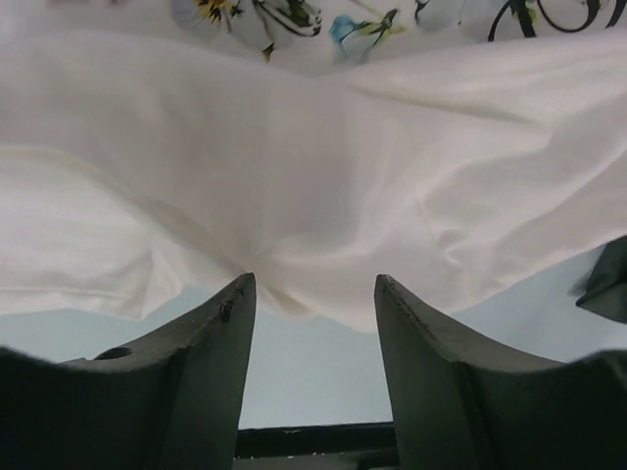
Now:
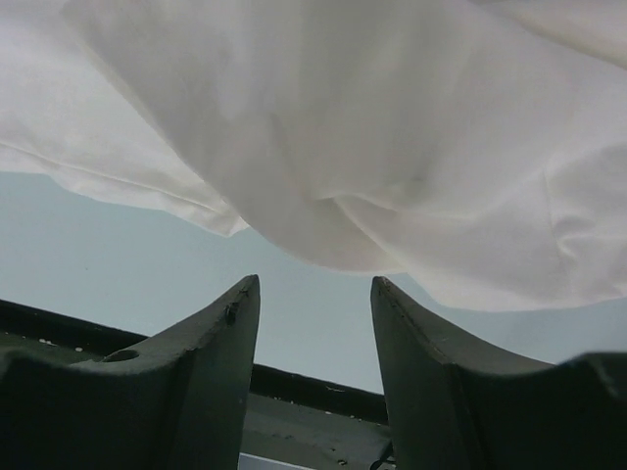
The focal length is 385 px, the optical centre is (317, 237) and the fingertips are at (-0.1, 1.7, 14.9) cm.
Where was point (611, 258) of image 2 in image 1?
[489, 258]
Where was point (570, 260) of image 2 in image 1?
[458, 268]
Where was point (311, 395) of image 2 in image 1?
[269, 443]
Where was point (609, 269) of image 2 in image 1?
[491, 268]
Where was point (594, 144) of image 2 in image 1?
[447, 169]
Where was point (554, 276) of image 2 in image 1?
[448, 284]
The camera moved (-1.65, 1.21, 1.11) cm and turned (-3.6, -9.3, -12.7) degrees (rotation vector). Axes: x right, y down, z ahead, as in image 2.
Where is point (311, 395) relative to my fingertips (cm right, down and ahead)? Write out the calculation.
Match in image 1: (269, 443)
Lens distortion: small
Corrected for the turn = (269, 443) rotated by (3.6, 9.3, 12.7) degrees = (292, 402)
Shift in x = 292 − 311 = -19 px
Pixels from centre = 292 − 317 = -25 px
Depth = (focal length × move right − pixels from centre × move ahead) / shift = (385 × (-1.65) − (-25) × 1.11) / (-19) = (-635.25 − (-27.75)) / (-19) = -607.5 / (-19) = 32.0 cm
Right of the camera = (x − centre x) × depth / focal length = (311 − 317) × 32.0 / 385 = -0.5 cm
Down from the camera = (y − centre y) × depth / focal length = (395 − 237) × 32.0 / 385 = 13.1 cm
Offset = (right, down, depth) − fingertips = (-0.5, 13.1, 32.0) − (-0.1, 1.7, 14.9) = (-0.4, 11.4, 17.1) cm
Would the fingertips close on that exact spot? no
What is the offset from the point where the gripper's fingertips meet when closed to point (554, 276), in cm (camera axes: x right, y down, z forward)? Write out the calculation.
Match in image 1: (448, 284)
Lens distortion: small
Corrected for the turn = (448, 284) rotated by (3.6, 9.3, 12.7) degrees = (508, 299)
Shift in x = 508 − 554 = -46 px
Pixels from centre = 508 − 317 = 191 px
Depth = (focal length × move right − pixels from centre × move ahead) / shift = (385 × (-1.65) − 191 × 1.11) / (-46) = (-635.25 − 212.01) / (-46) = -847.26 / (-46) = 18.4 cm
Right of the camera = (x − centre x) × depth / focal length = (554 − 317) × 18.4 / 385 = 11.3 cm
Down from the camera = (y − centre y) × depth / focal length = (276 − 237) × 18.4 / 385 = 1.9 cm
Offset = (right, down, depth) − fingertips = (11.3, 1.9, 18.4) − (-0.1, 1.7, 14.9) = (11.4, 0.2, 3.5) cm
Would the fingertips close on that exact spot? no
